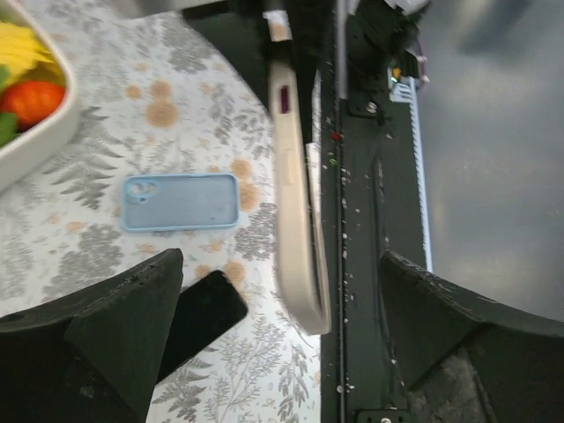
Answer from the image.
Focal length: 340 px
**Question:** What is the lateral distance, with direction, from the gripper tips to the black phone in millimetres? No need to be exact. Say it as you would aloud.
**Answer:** left eighty-nine millimetres

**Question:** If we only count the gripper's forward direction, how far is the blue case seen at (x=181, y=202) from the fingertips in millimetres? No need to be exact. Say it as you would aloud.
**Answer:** two hundred twenty-eight millimetres

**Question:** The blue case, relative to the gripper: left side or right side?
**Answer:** left

